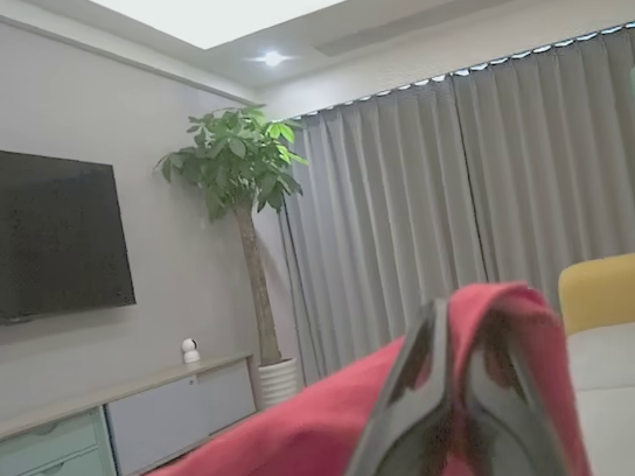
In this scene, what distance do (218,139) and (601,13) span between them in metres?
2.527

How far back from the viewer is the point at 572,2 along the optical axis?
11.648 ft

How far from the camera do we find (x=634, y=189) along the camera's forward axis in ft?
11.049

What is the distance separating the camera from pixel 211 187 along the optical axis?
375.3cm

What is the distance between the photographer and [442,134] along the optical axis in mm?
4003

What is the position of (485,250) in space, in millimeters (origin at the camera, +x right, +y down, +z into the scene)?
(1144, 79, 3847)

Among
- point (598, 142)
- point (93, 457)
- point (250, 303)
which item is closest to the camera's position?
point (93, 457)

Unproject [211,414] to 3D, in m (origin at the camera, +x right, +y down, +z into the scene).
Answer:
(-0.521, 0.900, 3.066)

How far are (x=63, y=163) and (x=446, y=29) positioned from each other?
98.50 inches

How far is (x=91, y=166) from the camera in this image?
319.2cm

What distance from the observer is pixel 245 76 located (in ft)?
14.696

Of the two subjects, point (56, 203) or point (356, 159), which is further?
point (356, 159)

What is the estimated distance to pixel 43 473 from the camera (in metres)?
2.314

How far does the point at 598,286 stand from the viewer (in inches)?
105.66

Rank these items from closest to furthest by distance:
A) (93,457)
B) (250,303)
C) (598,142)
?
(93,457), (598,142), (250,303)

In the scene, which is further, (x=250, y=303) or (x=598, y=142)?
(x=250, y=303)

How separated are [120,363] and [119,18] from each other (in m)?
1.823

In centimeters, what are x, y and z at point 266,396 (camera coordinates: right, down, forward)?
(-28.7, 92.8, 347.7)

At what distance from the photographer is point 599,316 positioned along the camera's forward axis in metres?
2.670

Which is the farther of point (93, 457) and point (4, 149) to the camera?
point (4, 149)

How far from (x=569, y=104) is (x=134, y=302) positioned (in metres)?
2.850

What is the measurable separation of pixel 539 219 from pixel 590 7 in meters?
1.409

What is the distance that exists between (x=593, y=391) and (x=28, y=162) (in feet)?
8.501
